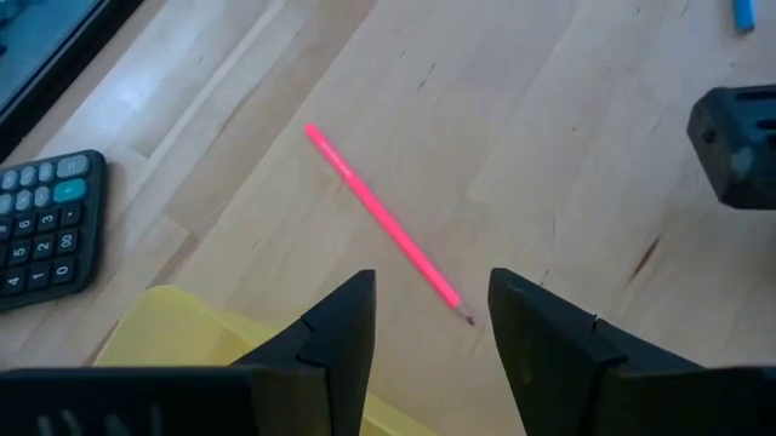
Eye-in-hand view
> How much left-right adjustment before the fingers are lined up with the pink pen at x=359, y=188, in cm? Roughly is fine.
My estimate is 3cm to the left.
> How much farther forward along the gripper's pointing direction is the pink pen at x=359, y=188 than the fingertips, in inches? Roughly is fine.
Something like 6in.
